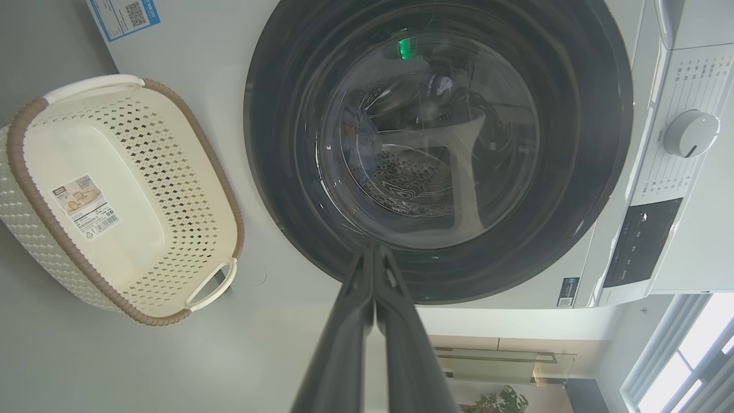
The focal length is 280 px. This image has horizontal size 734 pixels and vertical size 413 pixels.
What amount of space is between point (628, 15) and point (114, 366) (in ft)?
2.419

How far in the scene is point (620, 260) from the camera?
1.223ft

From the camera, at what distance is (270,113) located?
0.331 meters

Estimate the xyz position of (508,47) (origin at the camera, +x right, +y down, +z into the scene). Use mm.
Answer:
(149, -164, 293)

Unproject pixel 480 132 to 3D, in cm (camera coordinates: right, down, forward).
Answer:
(14.3, -8.7, 35.4)

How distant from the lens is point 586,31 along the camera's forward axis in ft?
0.811

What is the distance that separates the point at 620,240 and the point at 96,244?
2.274 feet

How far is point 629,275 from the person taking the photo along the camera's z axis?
0.383 m

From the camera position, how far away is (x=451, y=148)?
1.214 feet

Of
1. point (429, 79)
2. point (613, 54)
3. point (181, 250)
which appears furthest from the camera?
point (181, 250)

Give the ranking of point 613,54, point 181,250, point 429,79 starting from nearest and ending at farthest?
point 613,54 → point 429,79 → point 181,250

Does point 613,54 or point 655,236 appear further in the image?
point 655,236

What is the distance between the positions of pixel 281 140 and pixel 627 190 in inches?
16.70

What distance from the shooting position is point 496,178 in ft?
1.204

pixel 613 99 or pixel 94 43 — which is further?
pixel 94 43

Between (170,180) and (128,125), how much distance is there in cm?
9.3

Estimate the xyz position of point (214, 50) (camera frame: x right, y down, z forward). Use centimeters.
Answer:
(-18.8, -18.4, 33.2)

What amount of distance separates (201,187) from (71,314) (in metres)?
0.224

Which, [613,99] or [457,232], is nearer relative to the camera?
[613,99]

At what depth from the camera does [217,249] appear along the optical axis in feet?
1.416

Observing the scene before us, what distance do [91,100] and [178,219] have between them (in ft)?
0.694

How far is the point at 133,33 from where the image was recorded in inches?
13.23

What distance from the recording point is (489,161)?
36.4cm
